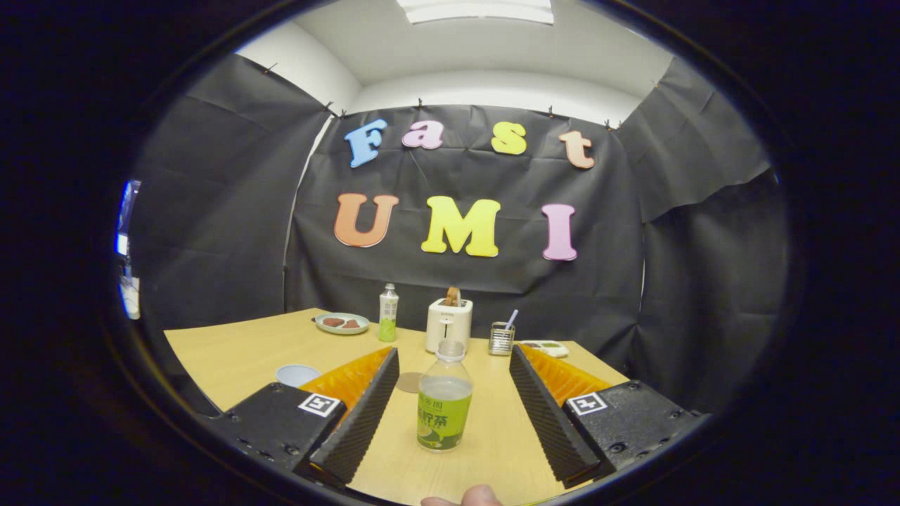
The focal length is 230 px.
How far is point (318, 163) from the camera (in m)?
1.011
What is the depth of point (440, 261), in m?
0.923
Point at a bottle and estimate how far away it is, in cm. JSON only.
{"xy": [444, 396], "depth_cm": 18.7}
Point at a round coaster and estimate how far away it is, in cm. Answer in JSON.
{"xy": [408, 382], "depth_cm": 40.0}
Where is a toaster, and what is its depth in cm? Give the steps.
Pixel: (448, 324)
Endpoints: (426, 324), (470, 327)
Size in the image = √((470 − 426)² + (327 − 324)²) = 44 px
Real size ≈ 12.5 cm
Depth = focal length × real size ÷ size in the image = 230 × 12.5 ÷ 44 = 65.3 cm
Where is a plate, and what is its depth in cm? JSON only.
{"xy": [342, 323], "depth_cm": 69.1}
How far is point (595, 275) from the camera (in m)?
0.843
